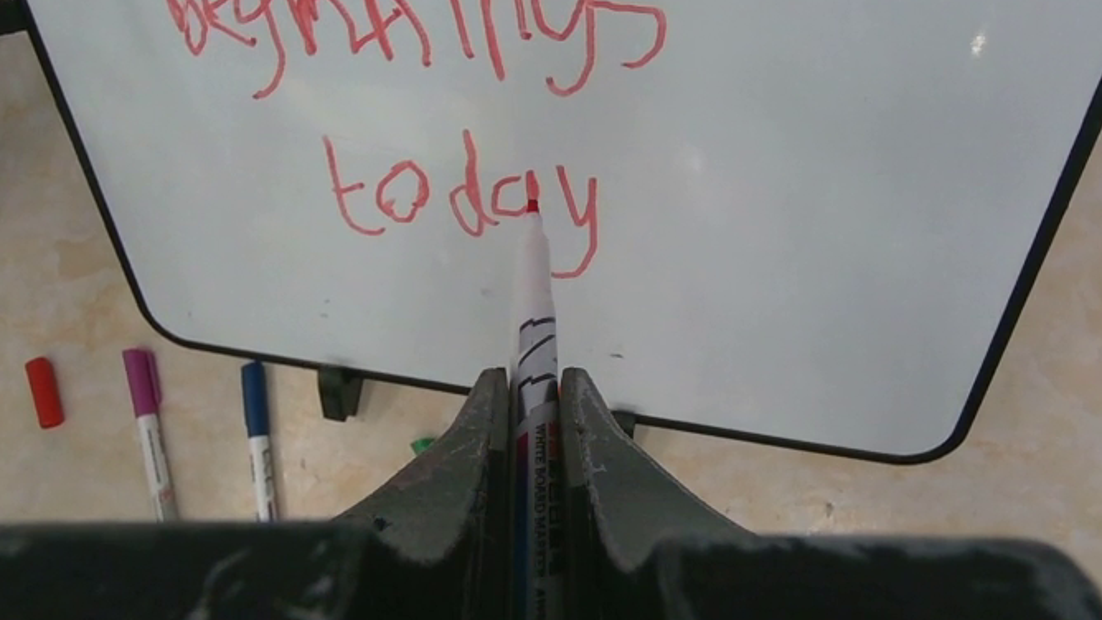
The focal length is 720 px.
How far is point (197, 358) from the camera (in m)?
0.416
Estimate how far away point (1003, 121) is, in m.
0.234
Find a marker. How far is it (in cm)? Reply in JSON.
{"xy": [141, 370], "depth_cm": 41.1}
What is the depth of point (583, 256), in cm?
30.4
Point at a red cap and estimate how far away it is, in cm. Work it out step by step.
Pixel: (38, 368)
Edge pixels: (36, 358), (53, 425)
Apparent size = sqrt((53 - 36)**2 + (425 - 358)**2) = 69 px
Actual size ~ 4.2 cm
Distance from the camera = focal length * actual size / apparent size = 720 * 4.2 / 69 = 43.8 cm
